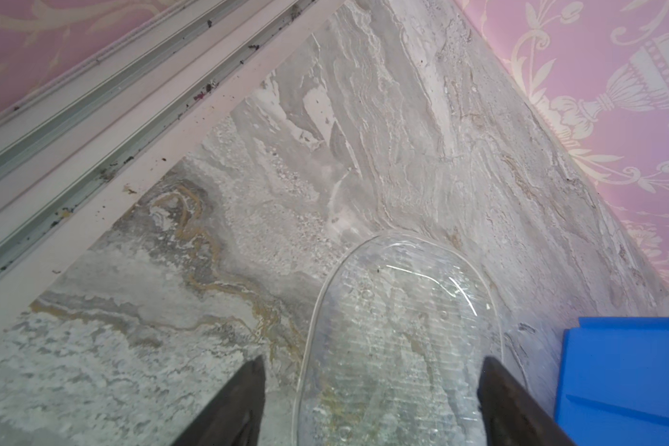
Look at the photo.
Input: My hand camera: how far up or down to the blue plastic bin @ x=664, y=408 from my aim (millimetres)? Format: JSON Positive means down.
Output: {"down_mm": 122}
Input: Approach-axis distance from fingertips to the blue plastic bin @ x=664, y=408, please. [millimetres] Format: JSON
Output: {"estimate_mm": 63}
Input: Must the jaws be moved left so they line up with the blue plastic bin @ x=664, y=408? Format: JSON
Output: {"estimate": false}
